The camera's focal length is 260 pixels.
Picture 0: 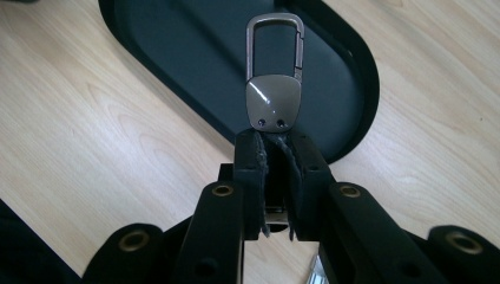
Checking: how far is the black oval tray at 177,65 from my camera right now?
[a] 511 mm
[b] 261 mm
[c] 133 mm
b
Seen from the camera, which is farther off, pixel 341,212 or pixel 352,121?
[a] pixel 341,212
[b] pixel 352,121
b
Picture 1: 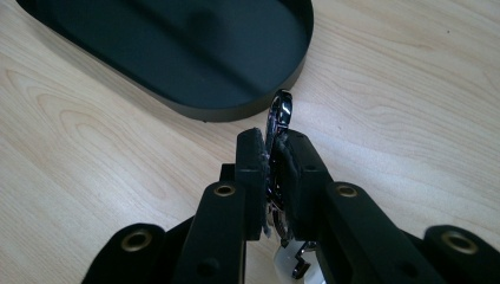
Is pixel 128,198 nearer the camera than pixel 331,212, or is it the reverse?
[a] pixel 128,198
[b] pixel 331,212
b
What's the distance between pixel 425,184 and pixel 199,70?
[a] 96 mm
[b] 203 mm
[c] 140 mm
b
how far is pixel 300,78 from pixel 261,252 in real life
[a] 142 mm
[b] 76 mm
a
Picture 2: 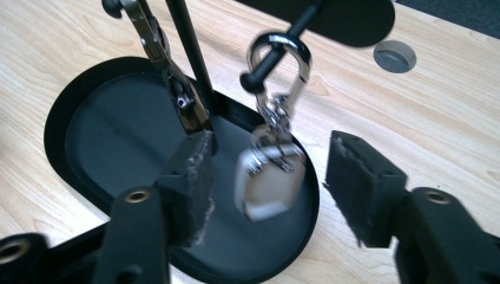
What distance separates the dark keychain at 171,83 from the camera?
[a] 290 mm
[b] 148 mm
b
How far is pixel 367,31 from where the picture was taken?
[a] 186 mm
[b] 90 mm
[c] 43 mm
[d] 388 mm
b
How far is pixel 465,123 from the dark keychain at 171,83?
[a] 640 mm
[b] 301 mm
b
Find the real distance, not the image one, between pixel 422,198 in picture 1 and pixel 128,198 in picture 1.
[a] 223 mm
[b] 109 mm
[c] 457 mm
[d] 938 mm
a
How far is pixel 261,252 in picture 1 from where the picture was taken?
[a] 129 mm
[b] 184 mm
b
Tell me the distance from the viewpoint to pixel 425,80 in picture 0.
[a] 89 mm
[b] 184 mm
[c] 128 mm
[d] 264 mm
d
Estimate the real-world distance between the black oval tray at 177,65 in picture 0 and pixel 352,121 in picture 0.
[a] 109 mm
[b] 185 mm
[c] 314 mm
b
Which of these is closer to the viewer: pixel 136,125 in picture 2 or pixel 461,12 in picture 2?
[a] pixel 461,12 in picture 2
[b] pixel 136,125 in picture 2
b
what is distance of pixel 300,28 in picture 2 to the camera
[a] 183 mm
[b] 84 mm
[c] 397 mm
b
